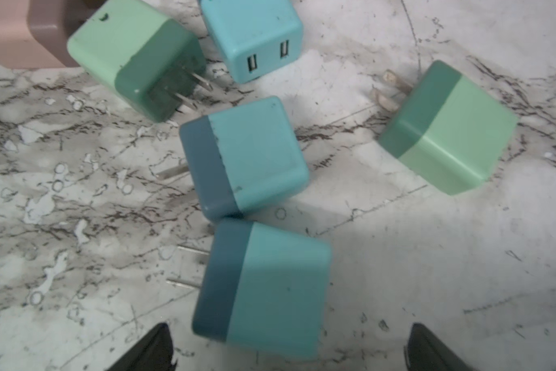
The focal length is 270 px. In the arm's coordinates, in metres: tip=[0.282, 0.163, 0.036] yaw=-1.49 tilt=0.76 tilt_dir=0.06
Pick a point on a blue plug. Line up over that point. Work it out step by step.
Blue plug: pixel (265, 289)
Where the gripper would land: (289, 339)
Offset right in the picture ≈ -0.009 m
Offset up in the picture ≈ 0.016 m
Picture right, in the arm's axes = (cos(yaw), sin(yaw)) = (cos(-1.49), sin(-1.49)) = (0.081, -0.997)
Picture up, in the arm's axes = (-sin(yaw), cos(yaw)) = (0.997, 0.081)
Move = offset right * picture right + offset up * picture up = -0.009 * (0.081, -0.997) + 0.016 * (0.997, 0.081) = (0.015, 0.010) m
Target = tip + move = (0.282, 0.163) + (0.015, 0.010) = (0.297, 0.173) m
Distance to move = sqrt(0.015^2 + 0.010^2) = 0.018 m
Lined up before the move (within 0.02 m)? 0.018 < 0.02, so yes
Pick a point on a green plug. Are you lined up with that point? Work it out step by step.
Green plug: pixel (135, 58)
Where the gripper would land: (289, 339)
Offset right in the picture ≈ -0.067 m
Offset up in the picture ≈ 0.105 m
Picture right, in the arm's axes = (cos(yaw), sin(yaw)) = (cos(-1.49), sin(-1.49)) = (0.081, -0.997)
Picture up, in the arm's axes = (-sin(yaw), cos(yaw)) = (0.997, 0.081)
Move = offset right * picture right + offset up * picture up = -0.067 * (0.081, -0.997) + 0.105 * (0.997, 0.081) = (0.099, 0.075) m
Target = tip + move = (0.282, 0.163) + (0.099, 0.075) = (0.381, 0.238) m
Distance to move = sqrt(0.099^2 + 0.075^2) = 0.124 m
Lined up (within 0.02 m)? 0.124 >= 0.02, so no
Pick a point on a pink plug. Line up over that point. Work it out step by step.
Pink plug: pixel (0, 15)
Where the gripper would land: (289, 339)
Offset right in the picture ≈ -0.130 m
Offset up in the picture ≈ 0.125 m
Picture right, in the arm's axes = (cos(yaw), sin(yaw)) = (cos(-1.49), sin(-1.49)) = (0.081, -0.997)
Picture up, in the arm's axes = (-sin(yaw), cos(yaw)) = (0.997, 0.081)
Move = offset right * picture right + offset up * picture up = -0.130 * (0.081, -0.997) + 0.125 * (0.997, 0.081) = (0.114, 0.140) m
Target = tip + move = (0.282, 0.163) + (0.114, 0.140) = (0.396, 0.303) m
Distance to move = sqrt(0.114^2 + 0.140^2) = 0.181 m
Lined up before the move (within 0.02 m)? 0.181 >= 0.02, so no
